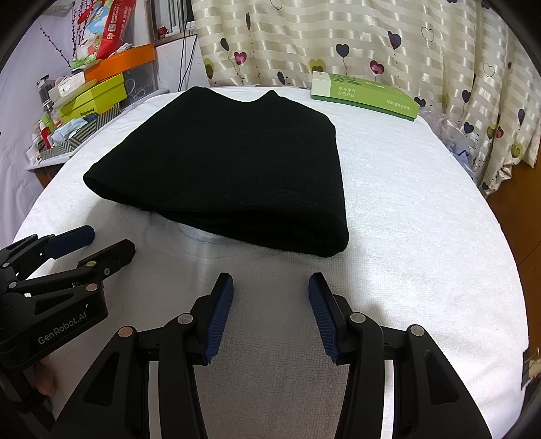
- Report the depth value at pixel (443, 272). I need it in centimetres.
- About 11.9 centimetres.
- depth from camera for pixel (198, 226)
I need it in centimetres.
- About 14.0 centimetres from the camera.
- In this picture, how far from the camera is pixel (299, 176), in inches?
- Pixel (299, 176) sits about 5.2 inches away.
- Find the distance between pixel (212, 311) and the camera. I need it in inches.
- It's 3.2 inches away.
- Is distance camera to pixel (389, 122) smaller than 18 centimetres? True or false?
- False
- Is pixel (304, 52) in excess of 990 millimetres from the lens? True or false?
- False
